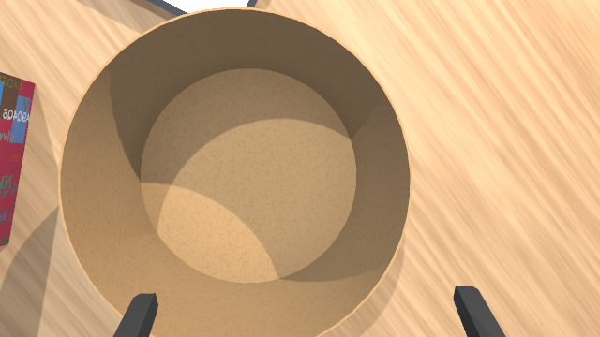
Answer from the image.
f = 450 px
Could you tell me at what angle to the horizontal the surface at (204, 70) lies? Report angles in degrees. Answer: About 85°
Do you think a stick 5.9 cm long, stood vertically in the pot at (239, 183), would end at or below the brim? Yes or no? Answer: Yes
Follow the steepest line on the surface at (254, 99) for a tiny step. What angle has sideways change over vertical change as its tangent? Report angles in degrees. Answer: About 90°
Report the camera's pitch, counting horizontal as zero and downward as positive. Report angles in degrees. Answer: About 86°
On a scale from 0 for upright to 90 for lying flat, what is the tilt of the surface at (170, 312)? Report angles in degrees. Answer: About 1°
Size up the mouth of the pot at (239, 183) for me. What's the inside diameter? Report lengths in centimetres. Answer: About 17.1 cm
